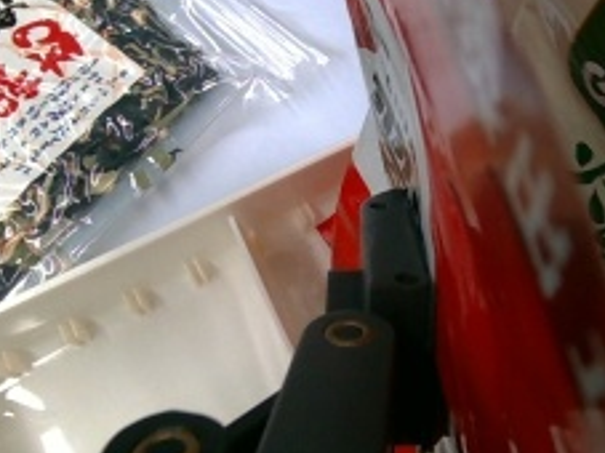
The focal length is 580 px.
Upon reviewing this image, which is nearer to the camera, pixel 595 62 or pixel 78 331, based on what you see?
pixel 595 62

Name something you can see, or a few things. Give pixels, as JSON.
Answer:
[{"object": "red packet", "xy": [518, 227]}]

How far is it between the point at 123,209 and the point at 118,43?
0.077 metres

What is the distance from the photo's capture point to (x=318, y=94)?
0.274m

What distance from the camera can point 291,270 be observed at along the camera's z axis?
249mm

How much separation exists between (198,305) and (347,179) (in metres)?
0.082

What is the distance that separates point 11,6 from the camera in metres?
0.271

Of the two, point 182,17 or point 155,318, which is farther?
point 182,17

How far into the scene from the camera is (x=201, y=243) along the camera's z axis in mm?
226

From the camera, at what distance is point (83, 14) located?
0.269 metres

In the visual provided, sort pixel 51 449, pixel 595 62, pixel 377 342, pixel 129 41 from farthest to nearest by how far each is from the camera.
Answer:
pixel 129 41 > pixel 51 449 > pixel 595 62 > pixel 377 342

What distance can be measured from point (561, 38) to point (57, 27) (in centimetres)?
22.5

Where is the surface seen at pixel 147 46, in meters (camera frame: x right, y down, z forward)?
(-0.069, -0.082, 0.266)

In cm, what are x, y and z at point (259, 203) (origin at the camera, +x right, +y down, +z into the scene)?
(-1.5, -0.9, 22.0)

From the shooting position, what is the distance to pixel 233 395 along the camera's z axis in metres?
0.238

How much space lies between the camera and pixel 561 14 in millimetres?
124

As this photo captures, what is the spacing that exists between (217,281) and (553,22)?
0.167 metres

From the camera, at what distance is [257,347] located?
242mm
